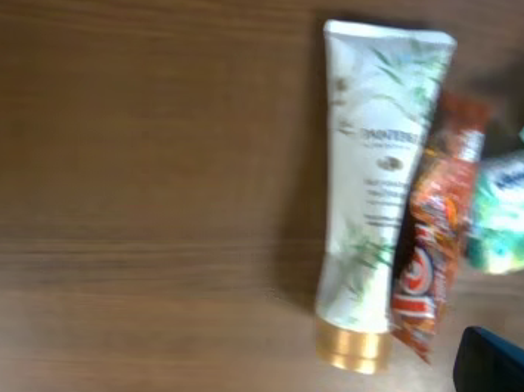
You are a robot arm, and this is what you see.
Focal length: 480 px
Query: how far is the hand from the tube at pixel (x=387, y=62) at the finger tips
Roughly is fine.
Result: 24 cm.
